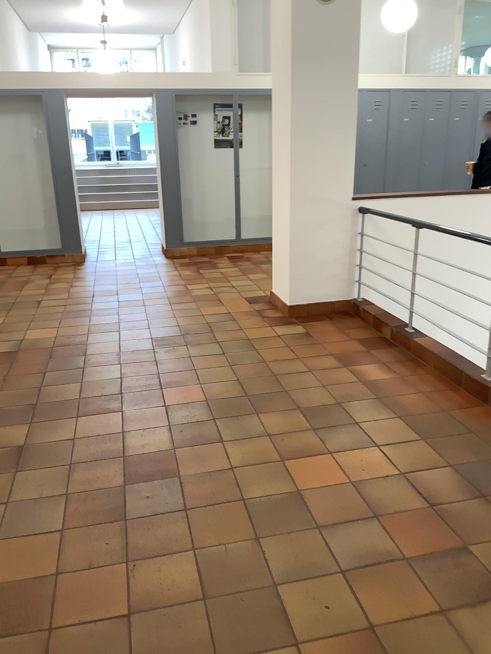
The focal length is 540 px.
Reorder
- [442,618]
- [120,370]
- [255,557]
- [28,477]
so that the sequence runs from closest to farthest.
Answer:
1. [442,618]
2. [255,557]
3. [28,477]
4. [120,370]

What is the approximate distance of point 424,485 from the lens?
2.45m

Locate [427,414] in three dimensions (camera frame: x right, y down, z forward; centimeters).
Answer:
(104, 54, 310)

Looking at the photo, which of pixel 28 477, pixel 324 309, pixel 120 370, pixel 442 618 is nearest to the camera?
pixel 442 618

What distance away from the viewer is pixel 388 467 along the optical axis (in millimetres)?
2592

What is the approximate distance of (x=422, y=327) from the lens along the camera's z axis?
397 cm

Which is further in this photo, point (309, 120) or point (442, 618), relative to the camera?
point (309, 120)

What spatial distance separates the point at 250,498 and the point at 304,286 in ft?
8.93

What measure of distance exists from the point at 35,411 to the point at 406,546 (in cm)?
221

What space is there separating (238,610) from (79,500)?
0.92 metres

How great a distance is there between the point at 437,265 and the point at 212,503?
7.50ft

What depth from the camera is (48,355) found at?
4070mm

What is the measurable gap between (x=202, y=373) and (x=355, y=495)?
1616 millimetres

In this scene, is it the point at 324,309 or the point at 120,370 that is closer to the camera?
the point at 120,370

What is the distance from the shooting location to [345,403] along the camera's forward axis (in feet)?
10.6

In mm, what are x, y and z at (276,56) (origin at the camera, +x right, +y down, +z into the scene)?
(252, -2098, 4332)

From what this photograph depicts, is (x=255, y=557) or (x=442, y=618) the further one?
(x=255, y=557)

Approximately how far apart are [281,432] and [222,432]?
0.32m

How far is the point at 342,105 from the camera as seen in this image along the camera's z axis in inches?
175

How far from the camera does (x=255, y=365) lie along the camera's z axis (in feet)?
12.6

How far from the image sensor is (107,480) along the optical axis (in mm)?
2539

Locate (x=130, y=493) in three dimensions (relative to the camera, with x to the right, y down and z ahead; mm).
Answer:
(-511, 778, 2443)

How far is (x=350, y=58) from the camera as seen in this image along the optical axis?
4379mm
